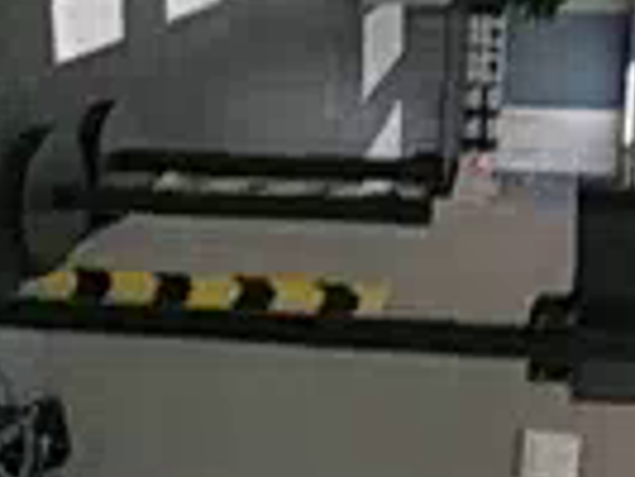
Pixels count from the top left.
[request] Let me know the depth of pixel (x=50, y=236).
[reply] 241.6 centimetres
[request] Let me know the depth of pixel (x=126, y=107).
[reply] 288.9 centimetres
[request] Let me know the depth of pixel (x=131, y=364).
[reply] 247.7 centimetres
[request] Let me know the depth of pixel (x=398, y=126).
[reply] 849.7 centimetres
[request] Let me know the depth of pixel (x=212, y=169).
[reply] 274.4 centimetres
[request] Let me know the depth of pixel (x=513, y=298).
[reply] 236.9 centimetres
